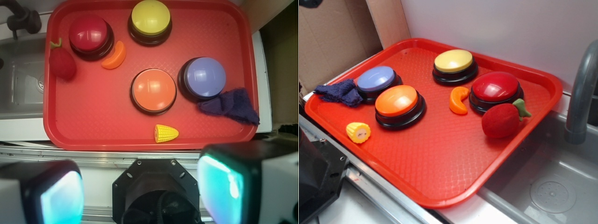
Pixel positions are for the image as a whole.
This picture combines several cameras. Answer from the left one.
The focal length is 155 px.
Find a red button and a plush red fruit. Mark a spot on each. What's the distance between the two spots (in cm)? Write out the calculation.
Red button: pixel (90, 34), depth ≈ 26.3 cm
Plush red fruit: pixel (62, 63), depth ≈ 25.8 cm
Difference in the image plane ≈ 6.9 cm
Depth difference = 26.3 − 25.8 = 0.5 cm
Total distance = √(difference in the image plane² + depth difference²) = √(6.9² + 0.5²) = 6.9 cm
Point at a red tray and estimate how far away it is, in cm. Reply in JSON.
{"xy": [93, 130], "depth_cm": 28.8}
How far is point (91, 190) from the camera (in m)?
0.283
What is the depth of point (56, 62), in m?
0.256
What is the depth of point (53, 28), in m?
0.285
